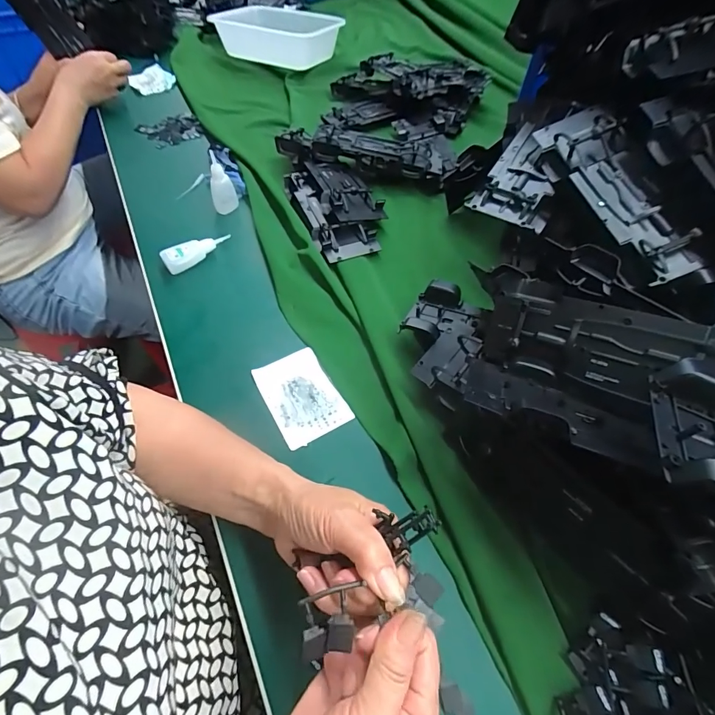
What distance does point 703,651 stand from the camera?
0.260 m

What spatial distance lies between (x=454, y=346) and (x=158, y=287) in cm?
35.8

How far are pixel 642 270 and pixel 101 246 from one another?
0.876m

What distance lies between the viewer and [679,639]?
0.260 m

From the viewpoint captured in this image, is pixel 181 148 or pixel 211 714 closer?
pixel 211 714

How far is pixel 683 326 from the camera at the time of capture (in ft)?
0.817

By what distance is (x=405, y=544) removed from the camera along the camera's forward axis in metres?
0.227

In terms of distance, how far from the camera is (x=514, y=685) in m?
0.272

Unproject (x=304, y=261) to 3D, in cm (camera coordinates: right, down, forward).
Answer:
(-6.8, -12.2, 49.7)

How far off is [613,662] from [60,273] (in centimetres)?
91.0

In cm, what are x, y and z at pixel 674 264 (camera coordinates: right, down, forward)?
(25.6, -7.5, 31.6)

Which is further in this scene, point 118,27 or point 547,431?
point 118,27

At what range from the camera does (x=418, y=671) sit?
0.207 meters

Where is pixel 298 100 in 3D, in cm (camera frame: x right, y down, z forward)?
(-11.4, -49.9, 75.8)

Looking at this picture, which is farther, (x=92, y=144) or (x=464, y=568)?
(x=92, y=144)

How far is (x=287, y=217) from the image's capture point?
0.539 metres

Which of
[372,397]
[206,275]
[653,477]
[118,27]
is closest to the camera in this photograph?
[653,477]

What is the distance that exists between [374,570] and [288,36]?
90.2cm

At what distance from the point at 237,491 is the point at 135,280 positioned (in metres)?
0.590

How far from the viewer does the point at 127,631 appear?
0.201 metres

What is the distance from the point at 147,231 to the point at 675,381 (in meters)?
0.589

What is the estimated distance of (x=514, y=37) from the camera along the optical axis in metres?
0.426

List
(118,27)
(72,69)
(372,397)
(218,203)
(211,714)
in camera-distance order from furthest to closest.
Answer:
(118,27) > (72,69) > (218,203) > (372,397) > (211,714)
